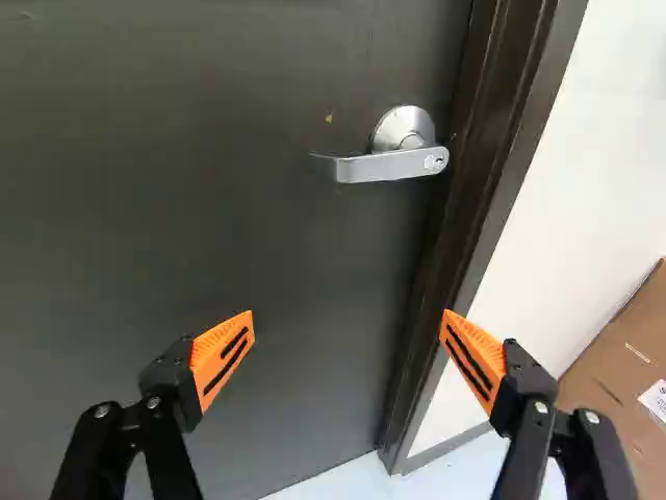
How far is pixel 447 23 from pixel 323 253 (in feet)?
0.944

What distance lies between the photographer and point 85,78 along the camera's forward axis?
0.190 meters

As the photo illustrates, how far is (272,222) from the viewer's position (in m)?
0.303

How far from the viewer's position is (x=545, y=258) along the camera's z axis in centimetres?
40.7

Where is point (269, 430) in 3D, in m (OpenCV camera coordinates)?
(-0.163, 0.384, 0.560)

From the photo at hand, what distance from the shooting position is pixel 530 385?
0.362 feet

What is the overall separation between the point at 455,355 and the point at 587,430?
73 mm

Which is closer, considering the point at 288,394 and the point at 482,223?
the point at 482,223

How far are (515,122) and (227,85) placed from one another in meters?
0.276

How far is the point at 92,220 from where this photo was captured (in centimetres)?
24.3

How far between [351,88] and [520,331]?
58.4 cm

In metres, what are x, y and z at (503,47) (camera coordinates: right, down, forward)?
(0.155, -0.204, 0.234)

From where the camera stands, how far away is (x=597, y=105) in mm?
274

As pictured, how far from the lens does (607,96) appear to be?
0.272 metres

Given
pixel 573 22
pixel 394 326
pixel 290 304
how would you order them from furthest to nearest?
pixel 394 326 > pixel 290 304 > pixel 573 22

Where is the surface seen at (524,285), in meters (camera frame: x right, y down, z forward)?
(0.319, 0.045, 0.431)

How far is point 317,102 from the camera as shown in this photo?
0.252m

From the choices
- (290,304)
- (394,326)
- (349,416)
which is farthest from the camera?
(349,416)

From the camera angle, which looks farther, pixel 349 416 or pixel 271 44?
pixel 349 416

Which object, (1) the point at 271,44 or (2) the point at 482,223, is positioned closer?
(1) the point at 271,44

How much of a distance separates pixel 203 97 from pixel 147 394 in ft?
0.779

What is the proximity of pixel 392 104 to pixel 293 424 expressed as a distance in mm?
658

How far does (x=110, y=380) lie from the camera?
34.9 centimetres
